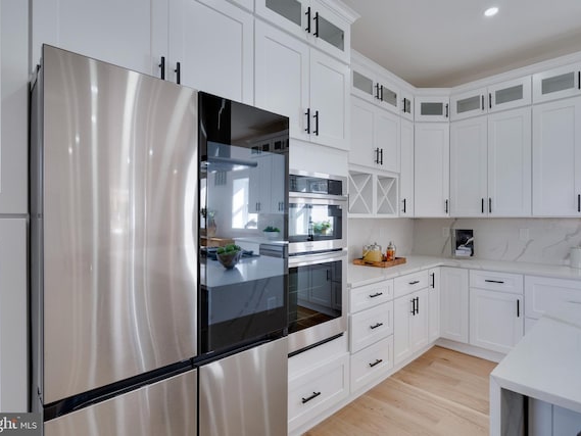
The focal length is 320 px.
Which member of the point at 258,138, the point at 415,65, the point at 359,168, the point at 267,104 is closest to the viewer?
the point at 258,138

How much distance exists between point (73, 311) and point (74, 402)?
27 centimetres

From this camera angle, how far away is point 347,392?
2273 mm

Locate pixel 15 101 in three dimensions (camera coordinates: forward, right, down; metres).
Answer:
(1.07, -0.90, -0.38)

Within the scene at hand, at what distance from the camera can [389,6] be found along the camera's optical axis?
2.45m

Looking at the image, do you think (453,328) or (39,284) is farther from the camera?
(453,328)

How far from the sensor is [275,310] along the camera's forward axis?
1506 millimetres

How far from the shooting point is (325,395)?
2.11 meters

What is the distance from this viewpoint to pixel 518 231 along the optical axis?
11.1 ft

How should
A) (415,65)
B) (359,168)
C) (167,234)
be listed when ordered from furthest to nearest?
(415,65), (359,168), (167,234)

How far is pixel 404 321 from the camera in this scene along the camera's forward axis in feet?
9.42

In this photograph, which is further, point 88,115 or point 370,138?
point 370,138

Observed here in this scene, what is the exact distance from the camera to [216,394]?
4.21ft

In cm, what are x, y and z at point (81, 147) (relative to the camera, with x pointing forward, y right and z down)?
(96, -62, -21)

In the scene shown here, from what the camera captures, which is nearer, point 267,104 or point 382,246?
point 267,104

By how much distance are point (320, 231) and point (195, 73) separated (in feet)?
3.66

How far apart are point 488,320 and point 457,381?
73 centimetres

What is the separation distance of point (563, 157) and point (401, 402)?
8.45 ft

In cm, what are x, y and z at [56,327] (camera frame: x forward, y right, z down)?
(92, -66, 31)

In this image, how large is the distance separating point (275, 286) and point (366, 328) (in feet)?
4.01

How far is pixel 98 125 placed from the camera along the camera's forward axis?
0.99 meters

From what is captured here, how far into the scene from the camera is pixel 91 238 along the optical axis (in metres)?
0.98

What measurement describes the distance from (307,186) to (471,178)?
234cm
